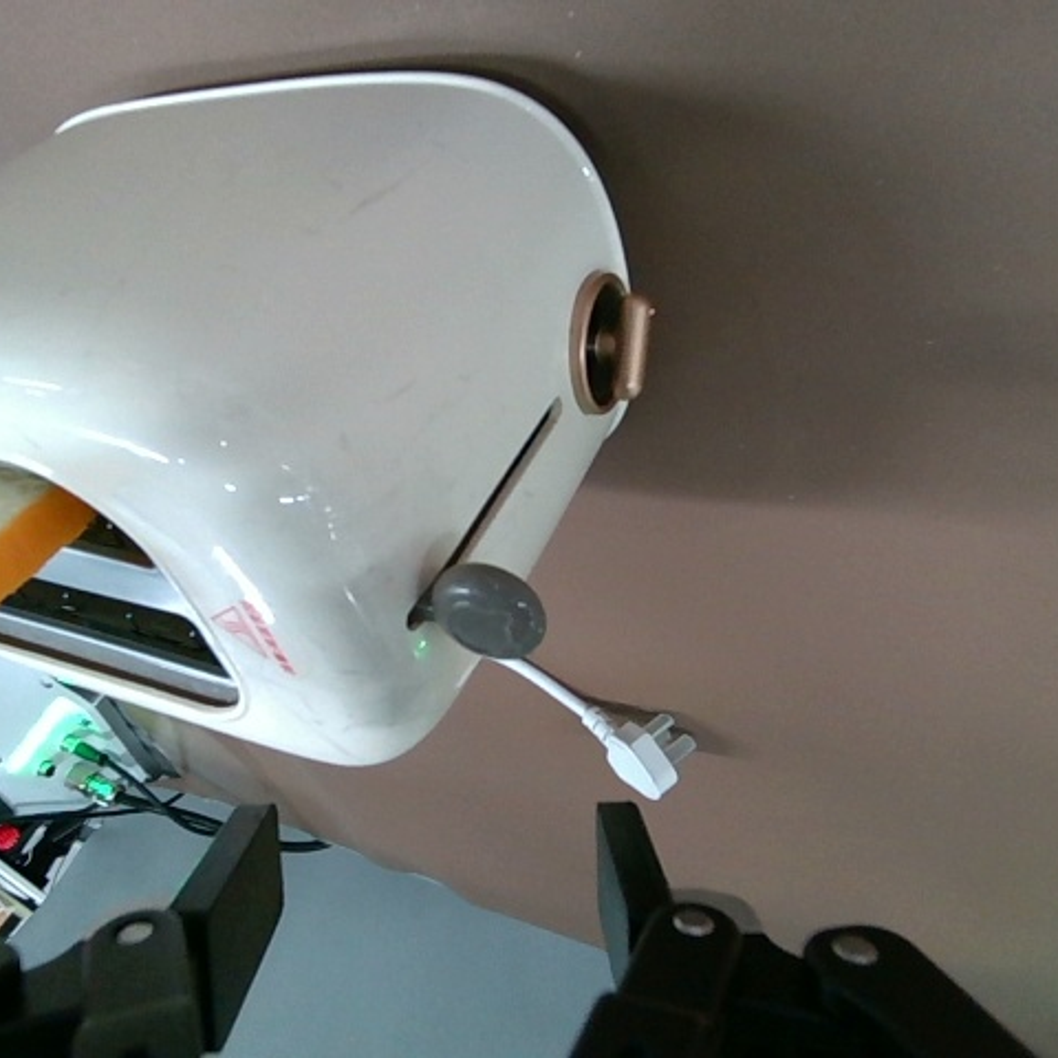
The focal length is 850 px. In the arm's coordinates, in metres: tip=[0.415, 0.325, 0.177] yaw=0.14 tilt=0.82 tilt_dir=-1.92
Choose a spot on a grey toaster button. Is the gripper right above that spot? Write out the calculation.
Grey toaster button: pixel (483, 613)
Where the gripper would land: (719, 311)
Error right in the image ≈ -0.010 m
Error up in the image ≈ 0.014 m (measured in the arm's xy plane; from this camera angle, the point appears below the landing spot)
Image right, in the arm's axes = (cos(yaw), sin(yaw)) = (cos(0.14), sin(0.14)) = (0.990, 0.140)
Image up, in the arm's axes = (-sin(yaw), cos(yaw)) = (-0.140, 0.990)
Move = error right × image right + error up × image up = -0.010 × (0.990, 0.140) + 0.014 × (-0.140, 0.990) = (-0.012, 0.012) m
Target = tip + move = (0.415, 0.325) + (-0.012, 0.012) = (0.403, 0.337) m
Distance to move = √((-0.012)² + 0.012²) = 0.017 m
Lined up (within 0.02 m)? 0.017 < 0.02, so yes
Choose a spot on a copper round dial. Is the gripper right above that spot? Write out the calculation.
Copper round dial: pixel (611, 349)
Where the gripper would land: (719, 311)
Error right in the image ≈ -0.020 m
Error up in the image ≈ 0.009 m (measured in the arm's xy plane; from this camera angle, the point appears below the landing spot)
Image right, in the arm's axes = (cos(yaw), sin(yaw)) = (cos(0.14), sin(0.14)) = (0.990, 0.140)
Image up, in the arm's axes = (-sin(yaw), cos(yaw)) = (-0.140, 0.990)
Move = error right × image right + error up × image up = -0.020 × (0.990, 0.140) + 0.009 × (-0.140, 0.990) = (-0.021, 0.006) m
Target = tip + move = (0.415, 0.325) + (-0.021, 0.006) = (0.394, 0.331) m
Distance to move = √((-0.021)² + 0.006²) = 0.022 m
Lined up (within 0.02 m)? 0.022 ≥ 0.02, so no
